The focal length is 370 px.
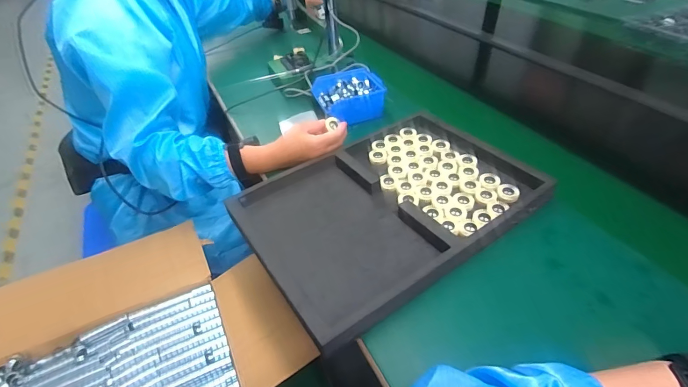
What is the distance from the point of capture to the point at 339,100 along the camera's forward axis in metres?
0.738

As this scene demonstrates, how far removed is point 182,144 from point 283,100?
0.294 m

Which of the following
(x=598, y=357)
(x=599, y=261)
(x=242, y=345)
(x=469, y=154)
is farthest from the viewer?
(x=469, y=154)

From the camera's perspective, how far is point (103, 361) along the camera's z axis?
56.3cm

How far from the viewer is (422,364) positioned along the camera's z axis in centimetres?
42.7

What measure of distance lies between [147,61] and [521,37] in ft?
3.843

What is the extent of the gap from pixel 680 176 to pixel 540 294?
0.813 metres

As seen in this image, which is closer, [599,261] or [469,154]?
[599,261]

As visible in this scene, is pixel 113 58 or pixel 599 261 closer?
pixel 599 261

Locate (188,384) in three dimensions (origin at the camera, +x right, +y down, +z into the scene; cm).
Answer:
(-21.7, 26.7, 52.2)

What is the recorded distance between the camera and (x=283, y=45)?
116.2cm

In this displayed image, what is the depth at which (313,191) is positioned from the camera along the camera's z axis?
23.54 inches

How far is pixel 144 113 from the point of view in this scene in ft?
2.019

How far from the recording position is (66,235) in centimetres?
159.7

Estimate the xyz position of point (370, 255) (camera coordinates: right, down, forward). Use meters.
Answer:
(0.036, 0.084, 0.504)

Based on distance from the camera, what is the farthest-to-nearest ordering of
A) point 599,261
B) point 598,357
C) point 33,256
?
point 33,256 → point 599,261 → point 598,357

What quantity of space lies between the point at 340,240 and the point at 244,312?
0.620ft

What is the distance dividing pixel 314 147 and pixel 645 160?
3.169ft

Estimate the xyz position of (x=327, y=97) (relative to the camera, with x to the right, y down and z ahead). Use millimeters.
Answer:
(-33, -195, 757)

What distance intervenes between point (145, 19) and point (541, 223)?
684 millimetres

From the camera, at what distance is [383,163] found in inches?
24.87

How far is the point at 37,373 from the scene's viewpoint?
557 millimetres

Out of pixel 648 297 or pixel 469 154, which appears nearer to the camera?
pixel 648 297
